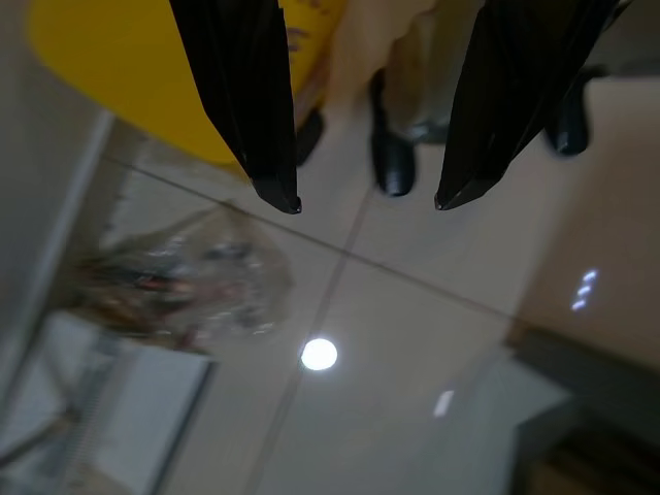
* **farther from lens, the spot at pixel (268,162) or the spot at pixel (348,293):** The spot at pixel (348,293).
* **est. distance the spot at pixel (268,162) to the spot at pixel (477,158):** 4.4 cm.
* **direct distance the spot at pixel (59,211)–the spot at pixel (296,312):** 37.0 cm.
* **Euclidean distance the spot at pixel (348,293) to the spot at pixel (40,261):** 44.7 cm.
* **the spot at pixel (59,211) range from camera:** 56.6 cm.
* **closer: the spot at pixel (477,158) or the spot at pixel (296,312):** The spot at pixel (477,158).
